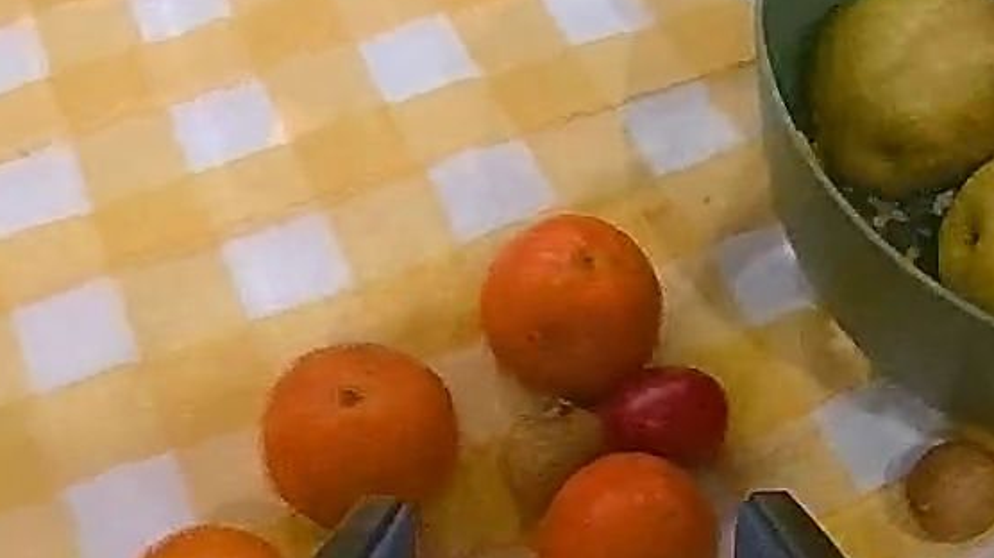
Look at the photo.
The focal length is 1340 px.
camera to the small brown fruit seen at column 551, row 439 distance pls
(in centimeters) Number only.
31.9
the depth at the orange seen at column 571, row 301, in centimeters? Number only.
32.6
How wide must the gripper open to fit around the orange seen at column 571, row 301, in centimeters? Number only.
4.5
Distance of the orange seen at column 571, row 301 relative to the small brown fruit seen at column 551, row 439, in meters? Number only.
0.034
